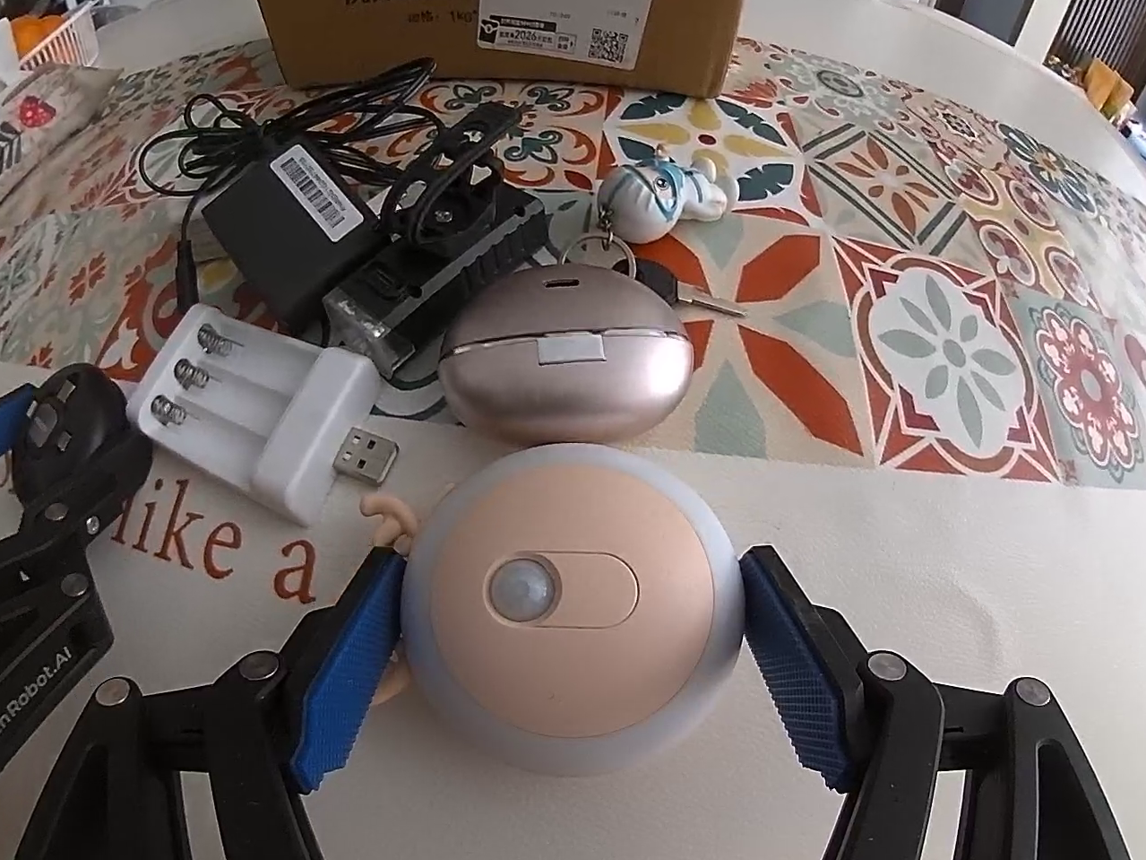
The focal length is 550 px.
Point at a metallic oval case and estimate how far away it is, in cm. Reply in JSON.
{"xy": [555, 353], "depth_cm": 12.8}
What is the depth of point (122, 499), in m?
0.128
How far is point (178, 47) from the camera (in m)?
0.321
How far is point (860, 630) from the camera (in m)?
0.124
